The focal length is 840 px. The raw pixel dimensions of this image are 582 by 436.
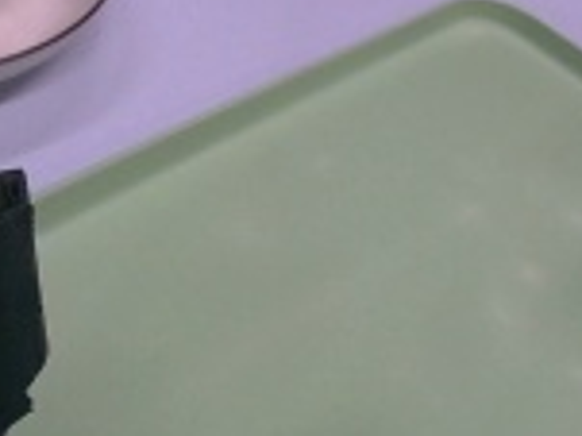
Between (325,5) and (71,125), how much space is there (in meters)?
0.153

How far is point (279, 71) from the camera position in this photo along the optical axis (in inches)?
14.14

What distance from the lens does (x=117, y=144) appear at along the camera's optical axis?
0.999ft

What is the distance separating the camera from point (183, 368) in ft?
0.806

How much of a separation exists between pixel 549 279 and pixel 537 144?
81 millimetres

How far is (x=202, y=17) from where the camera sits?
370 mm

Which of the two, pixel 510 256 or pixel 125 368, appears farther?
pixel 510 256

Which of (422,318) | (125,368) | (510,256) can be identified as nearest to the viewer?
(125,368)

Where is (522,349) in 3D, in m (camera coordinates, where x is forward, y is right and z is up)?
(0.281, 0.079, -0.044)

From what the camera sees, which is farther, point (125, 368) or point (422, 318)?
point (422, 318)

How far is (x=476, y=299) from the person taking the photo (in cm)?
29.3

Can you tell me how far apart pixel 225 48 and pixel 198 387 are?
6.63 inches

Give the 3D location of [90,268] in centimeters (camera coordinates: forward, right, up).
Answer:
(26.1, -6.0, -1.5)

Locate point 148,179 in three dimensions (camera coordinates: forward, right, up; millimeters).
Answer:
(290, -47, 13)

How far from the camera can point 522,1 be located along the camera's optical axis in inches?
18.18

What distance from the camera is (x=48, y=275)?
256 millimetres

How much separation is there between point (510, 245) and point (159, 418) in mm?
151

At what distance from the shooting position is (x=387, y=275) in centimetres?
28.8

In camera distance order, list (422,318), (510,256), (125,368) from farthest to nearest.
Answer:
(510,256), (422,318), (125,368)

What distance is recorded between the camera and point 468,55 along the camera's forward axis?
0.401 m

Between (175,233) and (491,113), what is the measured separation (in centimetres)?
16.8

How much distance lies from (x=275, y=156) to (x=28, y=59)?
0.300 ft
